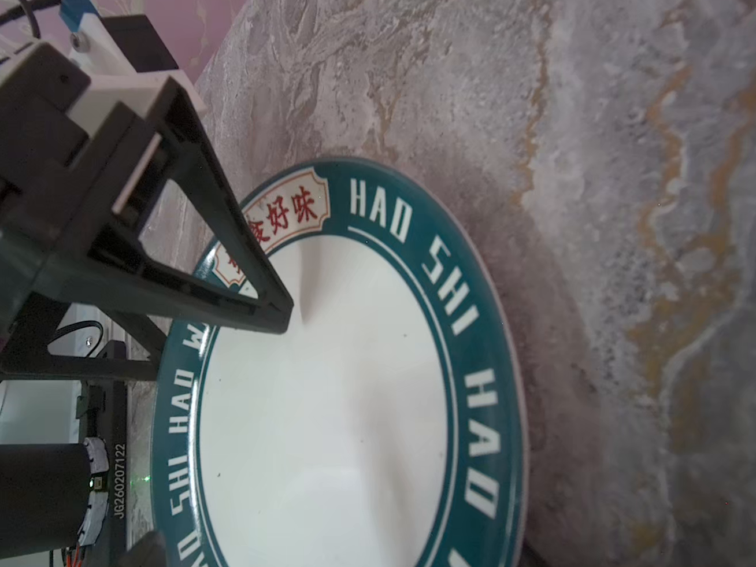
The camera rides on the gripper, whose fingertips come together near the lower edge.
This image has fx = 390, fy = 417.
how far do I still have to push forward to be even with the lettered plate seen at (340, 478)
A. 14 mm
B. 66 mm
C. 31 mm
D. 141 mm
C. 31 mm
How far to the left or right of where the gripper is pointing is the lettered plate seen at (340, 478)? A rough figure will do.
right: 6 mm
